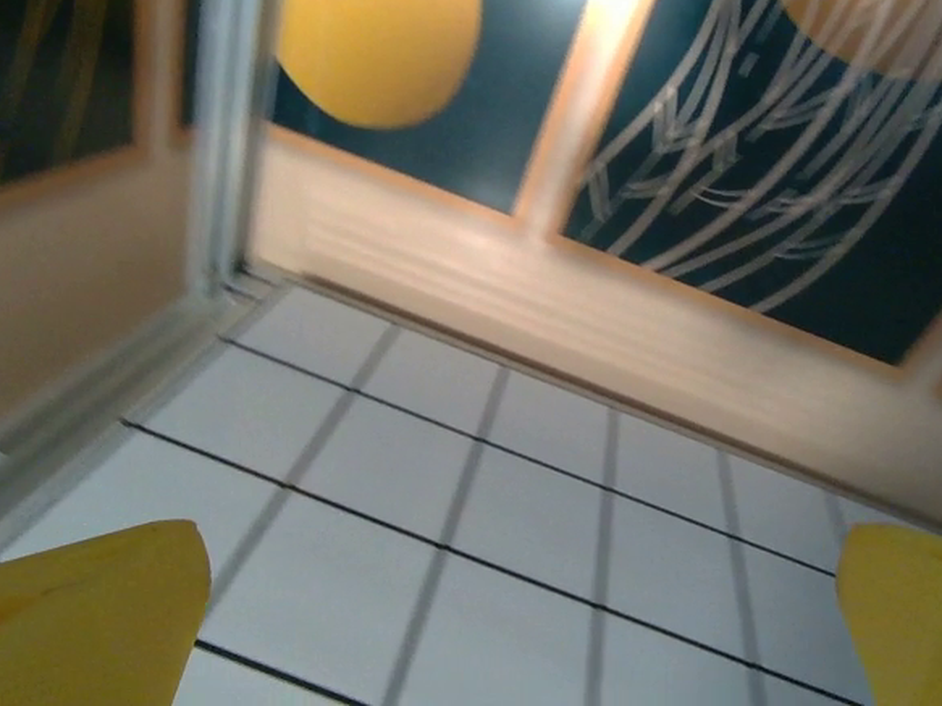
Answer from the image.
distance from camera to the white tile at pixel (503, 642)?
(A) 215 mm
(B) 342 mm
(B) 342 mm

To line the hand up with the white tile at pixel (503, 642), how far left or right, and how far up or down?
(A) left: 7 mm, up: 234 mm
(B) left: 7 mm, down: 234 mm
(B) left: 7 mm, down: 234 mm

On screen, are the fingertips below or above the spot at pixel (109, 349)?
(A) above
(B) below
(B) below

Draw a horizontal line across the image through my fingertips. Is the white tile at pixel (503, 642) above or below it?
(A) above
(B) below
(B) below

